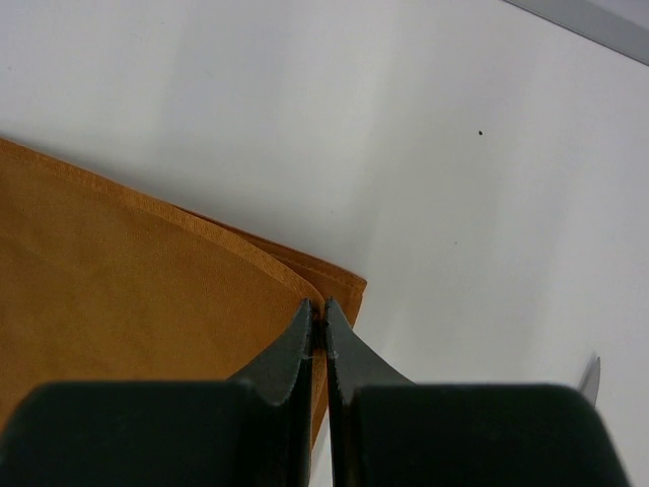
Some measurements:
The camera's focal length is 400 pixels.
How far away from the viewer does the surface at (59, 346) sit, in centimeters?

around 18.1 centimeters

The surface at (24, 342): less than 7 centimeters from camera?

no

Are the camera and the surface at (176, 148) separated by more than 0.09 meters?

yes

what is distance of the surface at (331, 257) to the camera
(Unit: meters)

around 0.207 meters

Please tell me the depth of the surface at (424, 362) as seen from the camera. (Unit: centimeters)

around 22.0 centimeters

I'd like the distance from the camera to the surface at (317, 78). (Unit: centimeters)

around 20.4 centimeters

